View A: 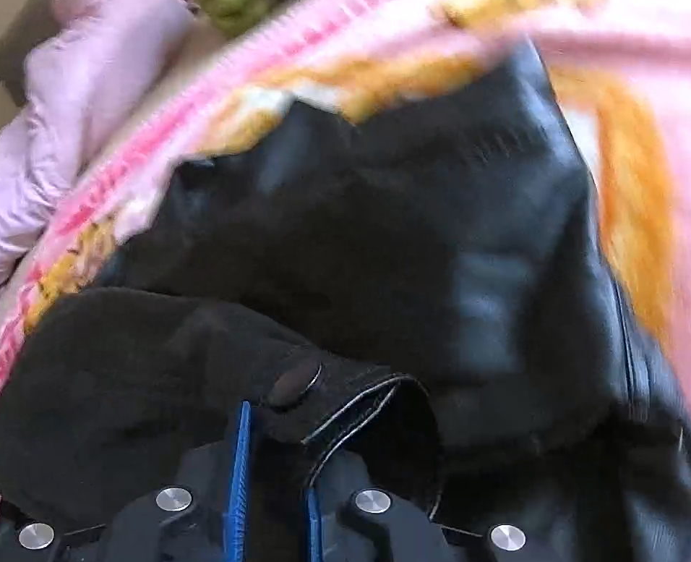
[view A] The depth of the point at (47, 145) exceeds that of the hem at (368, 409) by 61.5 cm.
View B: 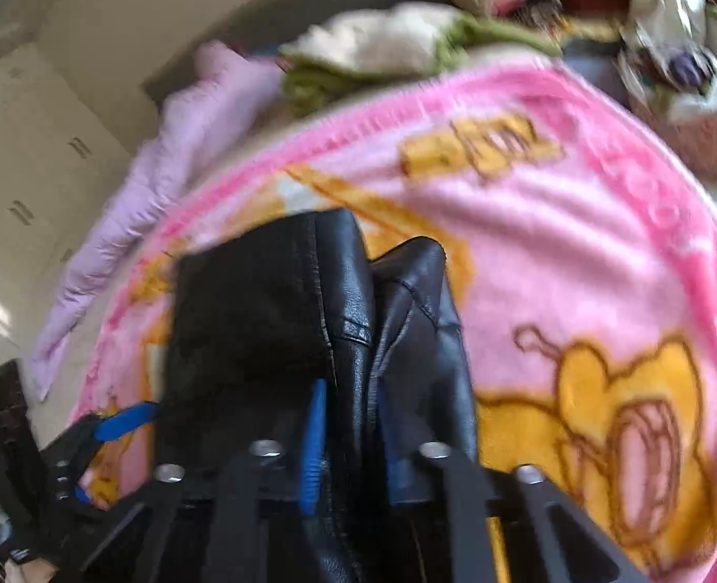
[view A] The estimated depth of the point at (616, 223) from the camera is 17.1 cm.
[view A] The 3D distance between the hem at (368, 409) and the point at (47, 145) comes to 91.3 cm.
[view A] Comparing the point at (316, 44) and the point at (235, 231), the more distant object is the point at (316, 44).
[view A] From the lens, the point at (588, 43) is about 22.7 cm away.
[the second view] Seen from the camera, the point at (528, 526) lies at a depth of 4.9 cm.
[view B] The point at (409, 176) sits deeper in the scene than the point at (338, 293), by 22.1 cm.
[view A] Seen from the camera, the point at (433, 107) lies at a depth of 20.2 cm.
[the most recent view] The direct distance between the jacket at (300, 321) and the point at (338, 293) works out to 2.1 cm.
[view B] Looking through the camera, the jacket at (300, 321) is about 13.7 cm away.
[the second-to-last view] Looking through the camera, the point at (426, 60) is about 31.2 cm away.
